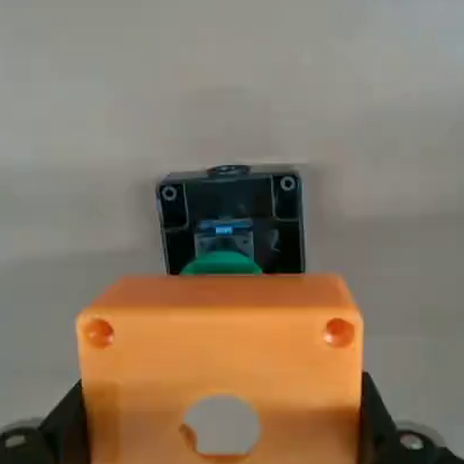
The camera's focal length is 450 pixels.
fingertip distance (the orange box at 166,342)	0.05 m.
